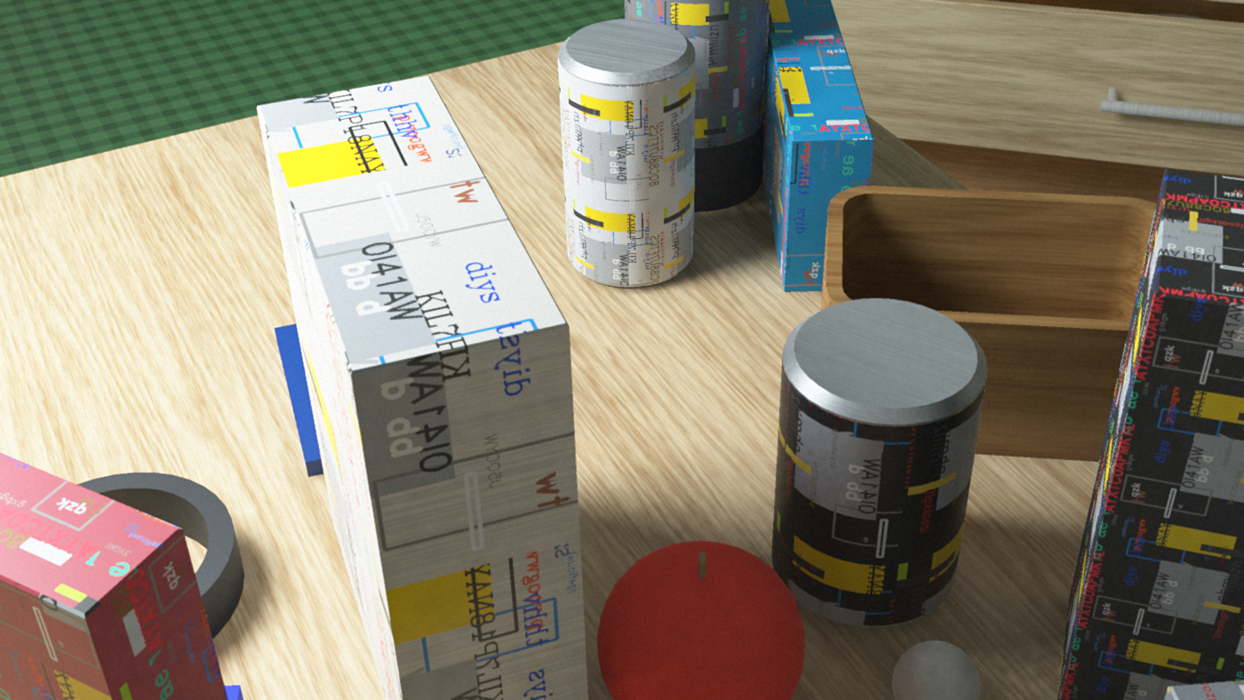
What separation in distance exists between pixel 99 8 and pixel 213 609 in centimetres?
217.3

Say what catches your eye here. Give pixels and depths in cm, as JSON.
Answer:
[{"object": "can", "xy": [874, 459], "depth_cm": 53.9}]

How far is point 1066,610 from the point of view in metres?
0.601

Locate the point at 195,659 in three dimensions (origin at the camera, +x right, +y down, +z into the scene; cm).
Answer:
(-11.8, 8.5, 42.2)

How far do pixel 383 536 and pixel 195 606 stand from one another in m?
0.057

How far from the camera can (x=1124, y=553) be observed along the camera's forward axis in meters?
0.493

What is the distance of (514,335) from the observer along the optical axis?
0.419m

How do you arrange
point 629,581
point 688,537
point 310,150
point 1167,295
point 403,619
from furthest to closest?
point 688,537 > point 629,581 > point 310,150 > point 403,619 > point 1167,295

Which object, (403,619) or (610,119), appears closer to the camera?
(403,619)

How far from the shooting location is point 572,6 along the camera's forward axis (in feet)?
8.215

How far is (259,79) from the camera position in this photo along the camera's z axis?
2.318 metres

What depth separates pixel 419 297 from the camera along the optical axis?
43.4cm

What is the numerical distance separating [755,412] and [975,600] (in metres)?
0.143

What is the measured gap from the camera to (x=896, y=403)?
1.743ft

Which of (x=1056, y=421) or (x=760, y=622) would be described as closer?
(x=760, y=622)

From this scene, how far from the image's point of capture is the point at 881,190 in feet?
2.357

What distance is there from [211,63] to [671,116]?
179.5 cm

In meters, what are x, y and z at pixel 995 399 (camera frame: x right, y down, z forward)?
(0.160, 0.021, 0.656)
